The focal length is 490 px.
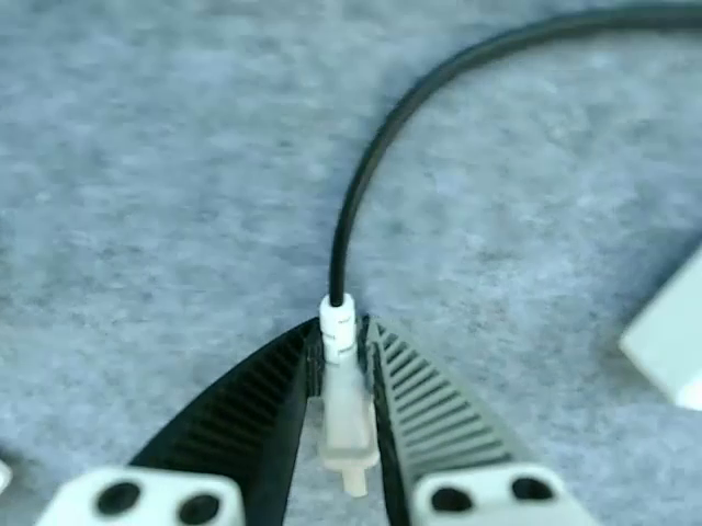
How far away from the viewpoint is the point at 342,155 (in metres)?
0.099

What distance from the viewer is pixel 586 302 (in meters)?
0.117

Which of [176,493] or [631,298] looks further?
[631,298]

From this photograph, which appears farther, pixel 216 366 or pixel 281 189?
pixel 216 366

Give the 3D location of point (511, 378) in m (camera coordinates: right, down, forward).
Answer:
(0.042, 0.030, 0.130)

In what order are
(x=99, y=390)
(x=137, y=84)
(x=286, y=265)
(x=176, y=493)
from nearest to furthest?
(x=176, y=493) < (x=137, y=84) < (x=286, y=265) < (x=99, y=390)

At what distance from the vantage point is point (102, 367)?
0.426 feet

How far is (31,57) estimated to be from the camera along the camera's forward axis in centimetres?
9.0

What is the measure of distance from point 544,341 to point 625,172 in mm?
45

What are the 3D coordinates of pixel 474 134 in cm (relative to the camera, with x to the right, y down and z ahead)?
(2.4, -2.5, 9.7)

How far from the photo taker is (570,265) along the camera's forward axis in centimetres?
11.2

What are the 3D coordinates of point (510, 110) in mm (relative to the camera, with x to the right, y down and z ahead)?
(30, -29, 95)

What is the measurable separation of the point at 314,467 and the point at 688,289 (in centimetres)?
10.9

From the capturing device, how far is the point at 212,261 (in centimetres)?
11.2

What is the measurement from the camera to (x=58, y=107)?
0.311ft

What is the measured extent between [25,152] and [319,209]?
60mm

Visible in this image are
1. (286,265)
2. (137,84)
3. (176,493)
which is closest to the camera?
(176,493)

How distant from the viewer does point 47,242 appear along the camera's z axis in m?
0.110

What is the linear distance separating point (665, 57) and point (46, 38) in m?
0.111

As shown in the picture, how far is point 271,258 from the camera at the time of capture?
0.112 meters

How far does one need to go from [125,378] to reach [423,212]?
9.0 cm

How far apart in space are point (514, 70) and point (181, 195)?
7.0 cm

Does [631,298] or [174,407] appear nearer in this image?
[631,298]
